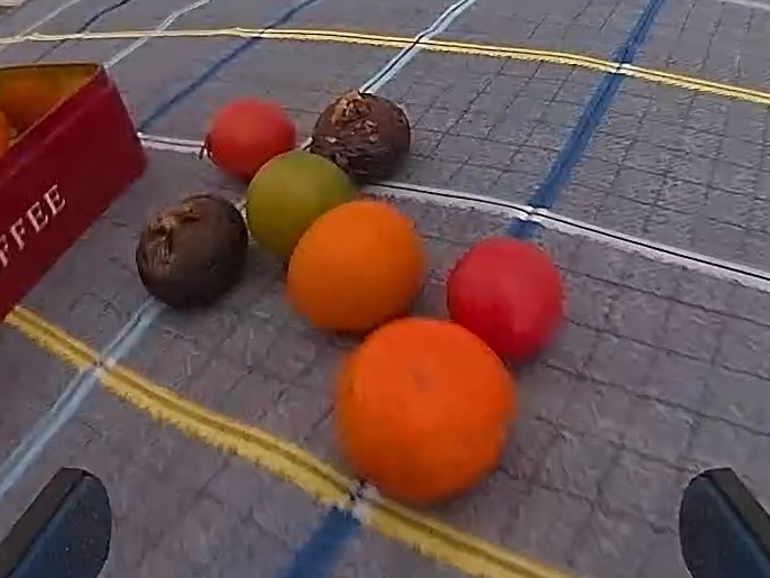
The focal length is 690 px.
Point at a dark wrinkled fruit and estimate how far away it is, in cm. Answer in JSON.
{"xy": [195, 245], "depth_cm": 21.1}
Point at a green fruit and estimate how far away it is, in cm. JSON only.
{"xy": [295, 189], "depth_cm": 20.7}
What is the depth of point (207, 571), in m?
0.15
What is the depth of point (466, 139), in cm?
26.3
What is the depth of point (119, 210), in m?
0.28
